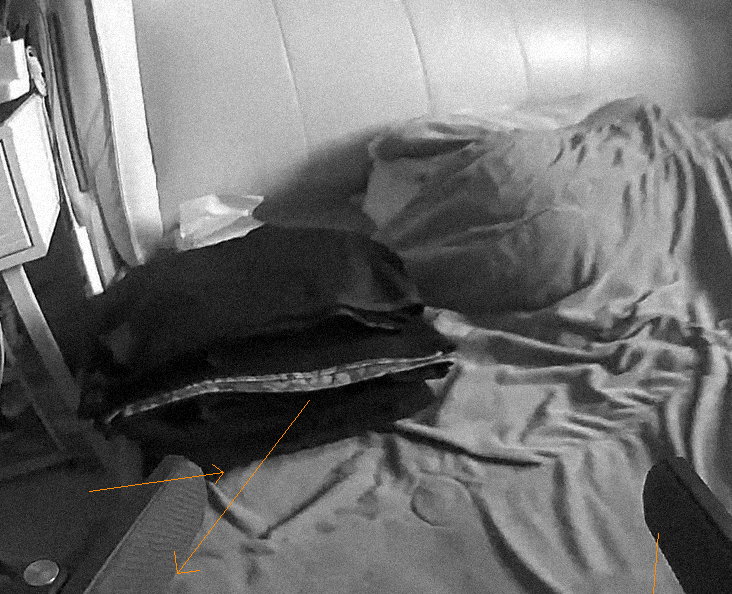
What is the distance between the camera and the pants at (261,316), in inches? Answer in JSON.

{"result_in": 17.7}

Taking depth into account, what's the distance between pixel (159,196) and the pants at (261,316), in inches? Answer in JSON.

{"result_in": 17.6}

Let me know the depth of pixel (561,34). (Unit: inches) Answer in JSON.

{"result_in": 38.1}

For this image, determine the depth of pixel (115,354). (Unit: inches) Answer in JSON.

{"result_in": 17.2}

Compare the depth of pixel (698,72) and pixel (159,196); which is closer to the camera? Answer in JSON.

{"result": "pixel (159,196)"}

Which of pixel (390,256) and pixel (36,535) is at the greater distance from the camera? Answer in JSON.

{"result": "pixel (36,535)"}

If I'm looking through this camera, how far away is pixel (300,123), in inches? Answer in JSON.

{"result_in": 32.5}

